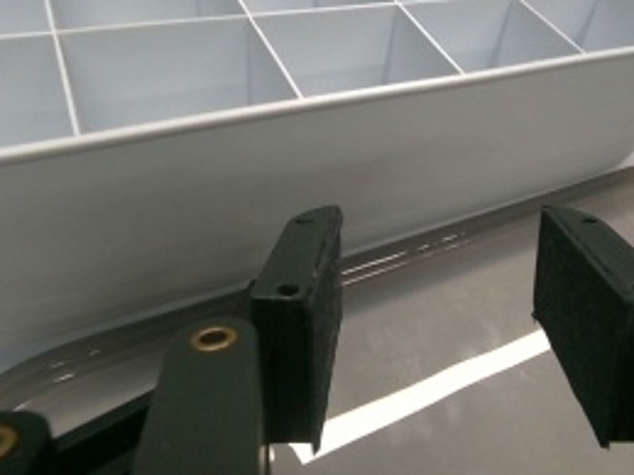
Prompt: How far into the scene is the point at (x=505, y=317), counting from the camera, in inches?
Response: 7.3

Prompt: Please tell me the depth of the point at (x=233, y=82) as seen from the camera. Measure in inches.
Response: 8.1

Prompt: How far does the point at (x=463, y=209) lie from the point of view of this shot, in inches?
Response: 8.0

Prompt: distance from camera to the point at (x=410, y=344), in inches?
Response: 6.9

Prompt: What depth would a depth sensor at the camera report for the point at (x=454, y=20), in inches?
Response: 8.9

Prompt: Find the depth of the point at (x=569, y=456). Measure in inches.
Response: 6.1

Prompt: Depth reading at the point at (x=223, y=20), in inches?
Response: 7.3

